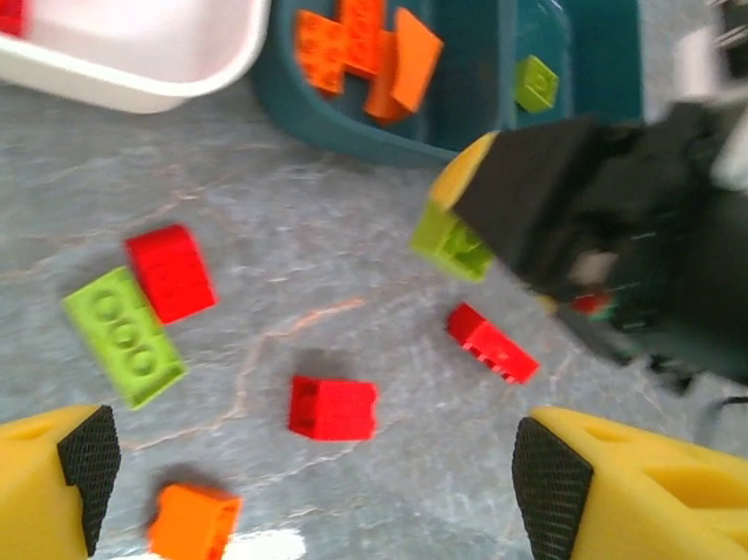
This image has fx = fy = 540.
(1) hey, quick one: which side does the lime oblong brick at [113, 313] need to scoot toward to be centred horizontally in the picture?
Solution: Right
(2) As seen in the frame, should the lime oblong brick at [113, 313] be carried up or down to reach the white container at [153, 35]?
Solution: Up
